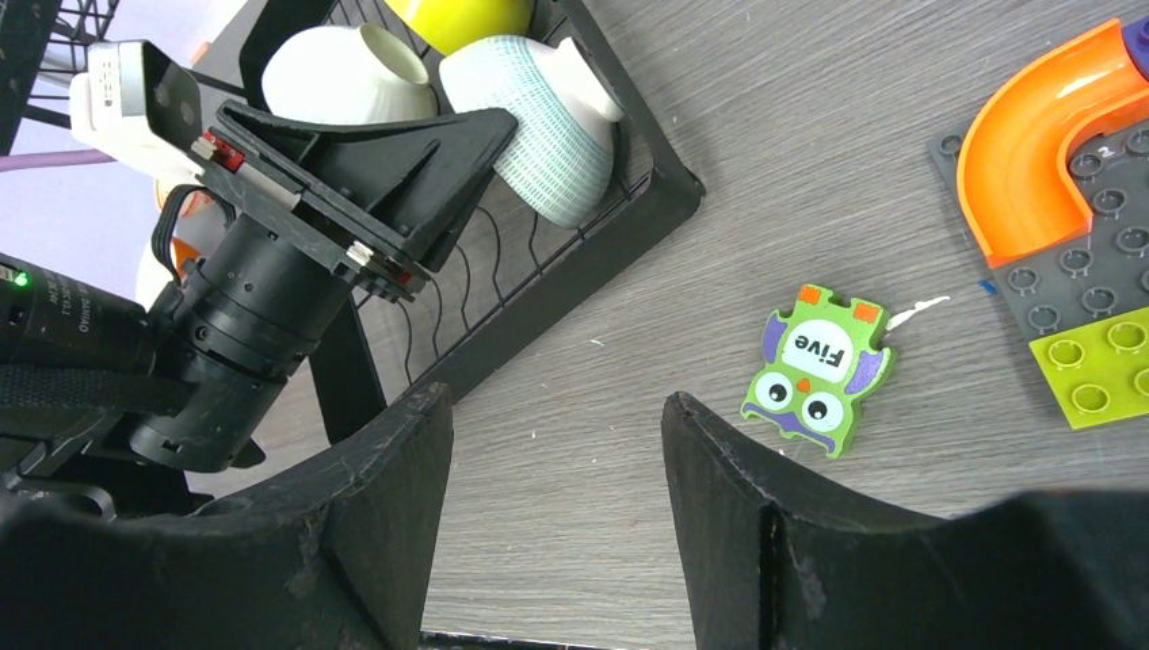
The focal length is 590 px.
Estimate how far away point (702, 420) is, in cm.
11.6
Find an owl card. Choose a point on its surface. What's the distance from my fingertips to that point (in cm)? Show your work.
Where the fingertips would meet: at (555, 403), depth: about 14.9 cm
Owl card: at (827, 358), depth: about 25.9 cm
Forward = object depth - fingertip depth = 25.9 - 14.9 = 11.0 cm
Right of the fingertips: about 11.8 cm
Down from the fingertips: about -0.7 cm
Total distance = sqrt(forward^2 + right^2 + down^2) = sqrt(11.0^2 + 11.8^2 + (-0.7)^2) = 16.1 cm
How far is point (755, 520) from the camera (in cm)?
7.7
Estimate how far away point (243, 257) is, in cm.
23.5
